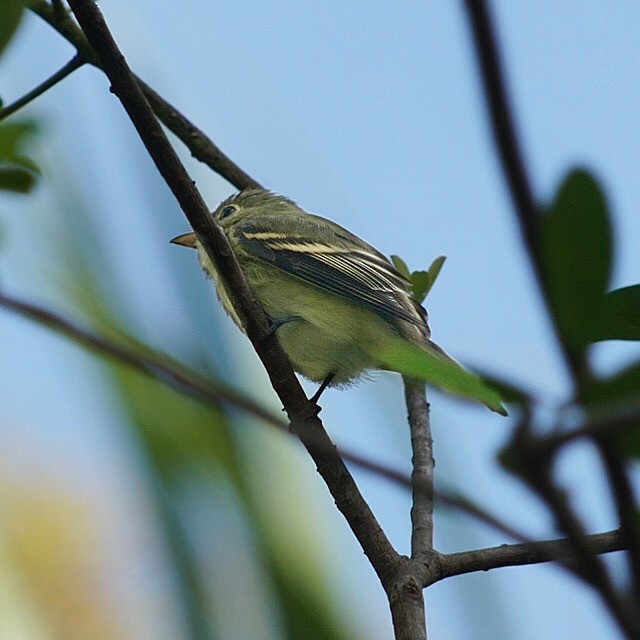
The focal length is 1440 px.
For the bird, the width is 4.4 cm.
